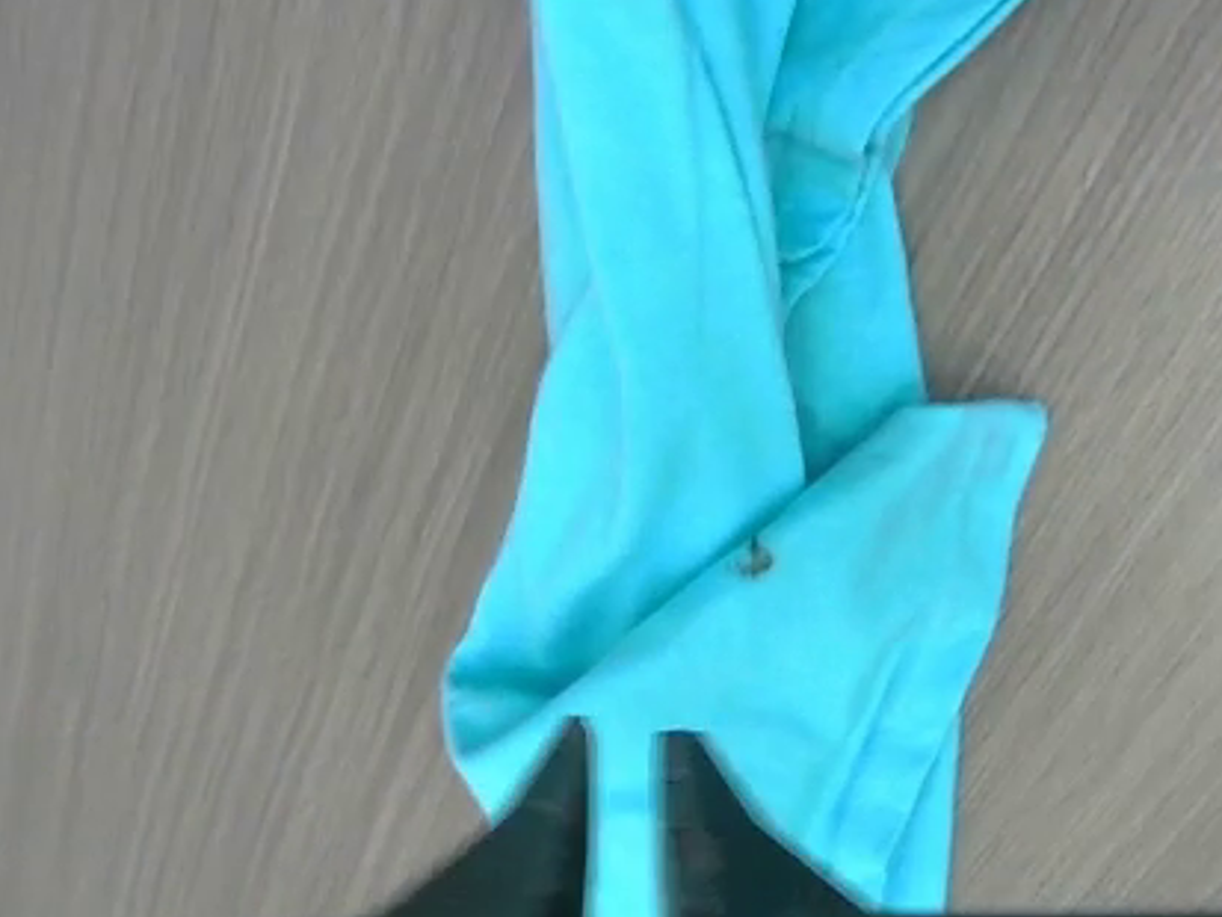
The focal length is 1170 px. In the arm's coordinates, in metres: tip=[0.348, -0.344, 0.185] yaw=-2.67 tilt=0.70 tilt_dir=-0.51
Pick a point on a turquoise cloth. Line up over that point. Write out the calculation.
Turquoise cloth: pixel (758, 542)
Where the gripper would land: (910, 501)
Offset right in the picture ≈ -0.035 m
Offset up in the picture ≈ -0.011 m
Picture right, in the arm's axes = (cos(yaw), sin(yaw)) = (cos(-2.67), sin(-2.67)) = (-0.891, -0.454)
Picture up, in the arm's axes = (-sin(yaw), cos(yaw)) = (0.454, -0.891)
Move = offset right × picture right + offset up × picture up = -0.035 × (-0.891, -0.454) + (-0.011) × (0.454, -0.891) = (0.026, 0.026) m
Target = tip + move = (0.348, -0.344) + (0.026, 0.026) = (0.374, -0.318) m
Distance to move = √(0.026² + 0.026²) = 0.037 m
Already lined up (within 0.02 m)? 0.037 ≥ 0.02, so no
